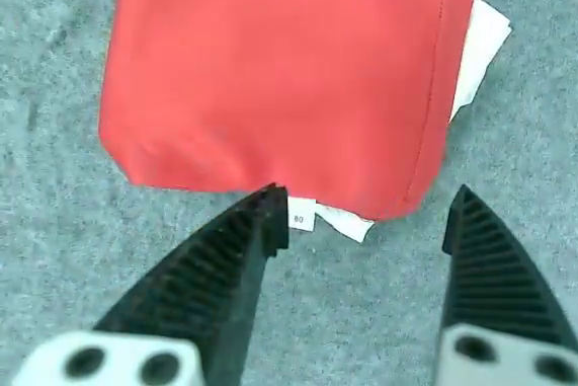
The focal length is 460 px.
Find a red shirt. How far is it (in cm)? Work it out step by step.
Location: (274, 63)
Opposite edges: (112, 34), (456, 85)
Size in pixels = sqrt((456 - 112)^2 + (85 - 34)^2) = 348 px
Real size ≈ 16.5 cm
Depth = focal length * real size / size in pixels = 460 * 16.5 / 348 = 21.8 cm
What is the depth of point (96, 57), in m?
0.255
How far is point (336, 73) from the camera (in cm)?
21.6
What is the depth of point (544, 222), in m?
0.339
